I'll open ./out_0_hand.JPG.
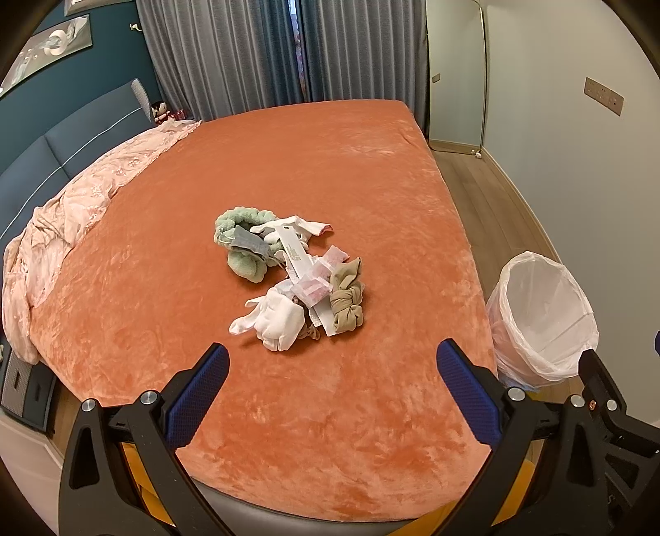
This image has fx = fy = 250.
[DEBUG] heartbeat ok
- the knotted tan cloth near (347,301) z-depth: 368 millimeters.
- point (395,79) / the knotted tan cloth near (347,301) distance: 1938 millimeters.
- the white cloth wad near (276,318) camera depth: 343 millimeters.
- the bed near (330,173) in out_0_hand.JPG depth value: 698 millimeters.
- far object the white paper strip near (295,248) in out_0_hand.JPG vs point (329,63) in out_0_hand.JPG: Point (329,63) in out_0_hand.JPG.
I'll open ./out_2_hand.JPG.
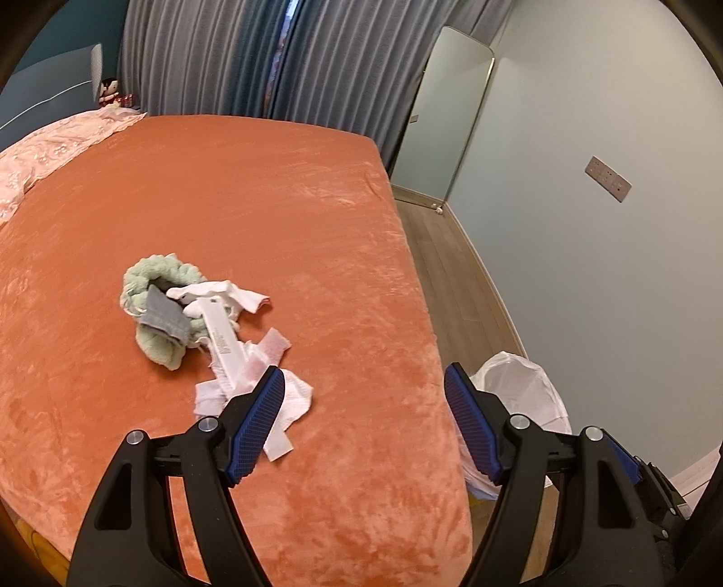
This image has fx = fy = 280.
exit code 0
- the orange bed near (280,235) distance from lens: 561 millimeters.
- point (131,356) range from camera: 290 millimeters.
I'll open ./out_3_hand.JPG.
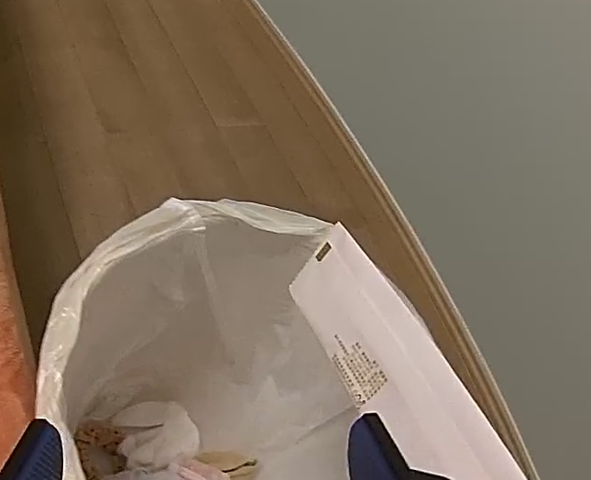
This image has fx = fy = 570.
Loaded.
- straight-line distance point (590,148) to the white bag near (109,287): 766 millimeters.
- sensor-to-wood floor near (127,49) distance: 1218 millimeters.
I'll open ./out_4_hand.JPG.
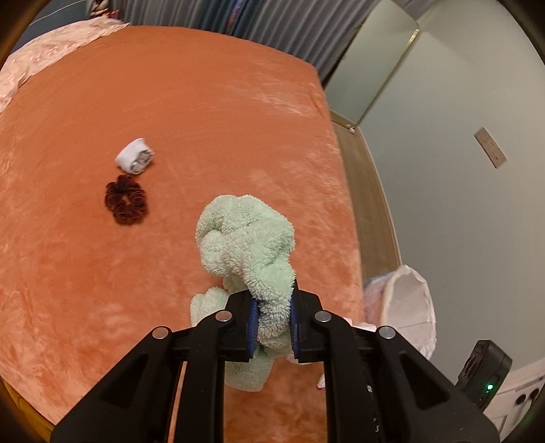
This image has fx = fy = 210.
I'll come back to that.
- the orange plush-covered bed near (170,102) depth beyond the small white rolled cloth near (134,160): 143 millimeters.
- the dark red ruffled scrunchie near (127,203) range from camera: 266 millimeters.
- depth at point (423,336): 380 millimeters.
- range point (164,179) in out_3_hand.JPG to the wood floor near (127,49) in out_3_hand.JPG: 403 millimeters.
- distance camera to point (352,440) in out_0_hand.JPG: 271 millimeters.
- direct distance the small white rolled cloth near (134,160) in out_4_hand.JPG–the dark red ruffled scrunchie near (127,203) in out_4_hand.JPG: 76 millimeters.
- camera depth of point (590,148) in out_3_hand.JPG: 787 millimeters.
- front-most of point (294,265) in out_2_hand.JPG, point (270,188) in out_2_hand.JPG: Point (294,265) in out_2_hand.JPG.
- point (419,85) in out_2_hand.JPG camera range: 1501 millimeters.
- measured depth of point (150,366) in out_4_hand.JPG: 46 millimeters.
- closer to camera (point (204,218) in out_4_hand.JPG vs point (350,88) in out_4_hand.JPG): Point (204,218) in out_4_hand.JPG.
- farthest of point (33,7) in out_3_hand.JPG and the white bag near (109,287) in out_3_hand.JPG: Point (33,7) in out_3_hand.JPG.
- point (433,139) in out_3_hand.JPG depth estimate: 1049 millimeters.
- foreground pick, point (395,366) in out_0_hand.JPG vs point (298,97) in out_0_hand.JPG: Point (395,366) in out_0_hand.JPG.
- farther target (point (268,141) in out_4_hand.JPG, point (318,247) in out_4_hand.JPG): Point (268,141) in out_4_hand.JPG.
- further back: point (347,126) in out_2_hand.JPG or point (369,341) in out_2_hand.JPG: Point (347,126) in out_2_hand.JPG.
